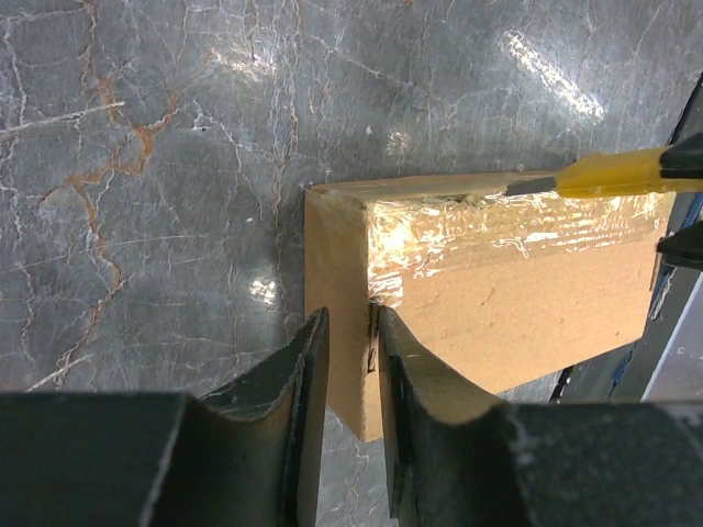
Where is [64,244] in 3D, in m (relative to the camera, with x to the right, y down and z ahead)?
(-0.097, -0.007, 0.141)

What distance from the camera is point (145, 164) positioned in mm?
147

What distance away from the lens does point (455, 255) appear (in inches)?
6.24

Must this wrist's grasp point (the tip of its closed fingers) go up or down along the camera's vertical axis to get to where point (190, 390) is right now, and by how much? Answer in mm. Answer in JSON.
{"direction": "down", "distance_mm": 33}

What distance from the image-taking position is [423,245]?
0.149m

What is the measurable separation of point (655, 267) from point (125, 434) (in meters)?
0.267

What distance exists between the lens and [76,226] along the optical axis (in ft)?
0.465

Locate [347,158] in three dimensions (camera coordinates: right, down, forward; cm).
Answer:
(-0.4, -4.5, 18.2)

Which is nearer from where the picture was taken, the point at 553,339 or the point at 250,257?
the point at 250,257

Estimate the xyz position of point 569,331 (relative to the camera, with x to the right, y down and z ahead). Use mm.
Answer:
(103, 32, 209)

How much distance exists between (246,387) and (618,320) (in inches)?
8.51

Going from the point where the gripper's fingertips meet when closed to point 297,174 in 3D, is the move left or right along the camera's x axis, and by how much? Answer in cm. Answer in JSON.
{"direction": "left", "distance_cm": 2.3}

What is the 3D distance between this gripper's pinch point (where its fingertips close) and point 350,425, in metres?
0.047

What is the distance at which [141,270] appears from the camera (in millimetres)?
155

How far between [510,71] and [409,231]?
0.122 m

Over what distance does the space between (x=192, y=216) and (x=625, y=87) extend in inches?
10.17

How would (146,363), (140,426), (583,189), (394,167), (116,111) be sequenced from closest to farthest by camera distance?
1. (140,426)
2. (583,189)
3. (116,111)
4. (146,363)
5. (394,167)

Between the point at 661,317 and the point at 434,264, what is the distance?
11.69 inches

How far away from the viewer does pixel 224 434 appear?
0.142 ft

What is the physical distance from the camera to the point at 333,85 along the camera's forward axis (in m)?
0.170

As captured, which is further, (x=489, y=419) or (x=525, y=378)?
(x=525, y=378)

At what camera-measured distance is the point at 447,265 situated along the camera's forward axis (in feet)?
0.519

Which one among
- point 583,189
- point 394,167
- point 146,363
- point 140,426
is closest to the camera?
point 140,426

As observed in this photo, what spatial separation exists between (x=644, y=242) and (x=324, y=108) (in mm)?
173

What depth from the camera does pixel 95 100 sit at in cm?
13.5

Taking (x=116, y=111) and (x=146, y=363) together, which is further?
(x=146, y=363)

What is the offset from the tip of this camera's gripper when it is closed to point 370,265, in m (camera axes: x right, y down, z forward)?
(0.006, -0.019, -0.008)
